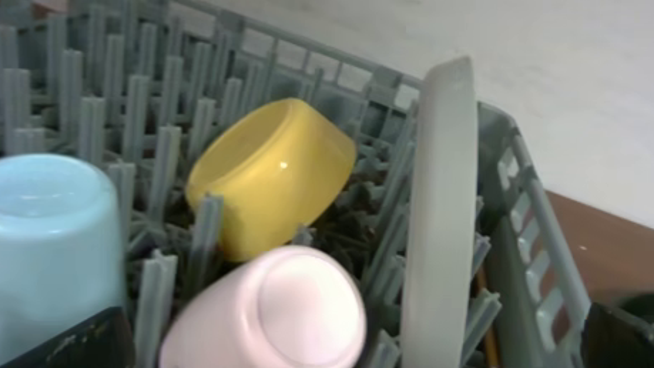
Relative to the gripper, the yellow bowl located at [277, 164] is on the left.
Projected onto the approach axis, the distance from the fingertips to the yellow bowl located at [277, 164] comes to 167 millimeters.
